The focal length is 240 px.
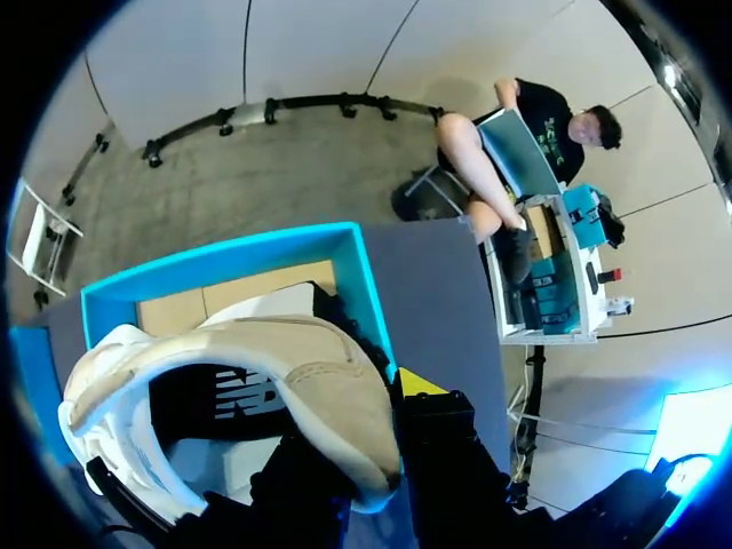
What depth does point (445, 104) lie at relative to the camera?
157.9cm

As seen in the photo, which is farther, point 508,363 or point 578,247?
point 508,363

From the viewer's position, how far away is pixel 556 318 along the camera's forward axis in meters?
1.059

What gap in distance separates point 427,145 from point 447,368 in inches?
65.10

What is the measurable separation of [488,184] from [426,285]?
540mm

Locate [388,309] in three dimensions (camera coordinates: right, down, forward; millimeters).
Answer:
(11, 47, 406)

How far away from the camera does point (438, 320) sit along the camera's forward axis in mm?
436

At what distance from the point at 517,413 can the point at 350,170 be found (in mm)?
2045

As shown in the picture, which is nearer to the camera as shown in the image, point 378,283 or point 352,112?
point 378,283

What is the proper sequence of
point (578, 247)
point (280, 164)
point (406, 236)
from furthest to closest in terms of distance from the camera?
point (280, 164), point (578, 247), point (406, 236)

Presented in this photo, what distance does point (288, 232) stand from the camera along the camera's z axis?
0.222 meters

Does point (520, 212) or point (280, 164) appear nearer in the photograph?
point (520, 212)

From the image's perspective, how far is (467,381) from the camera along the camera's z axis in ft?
1.426

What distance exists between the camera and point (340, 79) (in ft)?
3.640

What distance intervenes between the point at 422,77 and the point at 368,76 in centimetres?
39.2

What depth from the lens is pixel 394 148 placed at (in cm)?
144.6

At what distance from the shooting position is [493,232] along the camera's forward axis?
842 mm

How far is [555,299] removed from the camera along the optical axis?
3.459 feet

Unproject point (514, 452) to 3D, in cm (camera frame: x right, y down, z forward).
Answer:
(110.4, 142.7, 140.6)

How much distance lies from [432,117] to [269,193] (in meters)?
1.510

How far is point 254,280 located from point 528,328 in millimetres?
1448

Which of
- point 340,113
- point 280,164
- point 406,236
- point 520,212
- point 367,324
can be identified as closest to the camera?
point 367,324

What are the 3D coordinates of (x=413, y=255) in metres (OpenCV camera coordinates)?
(0.058, -0.048, 0.441)
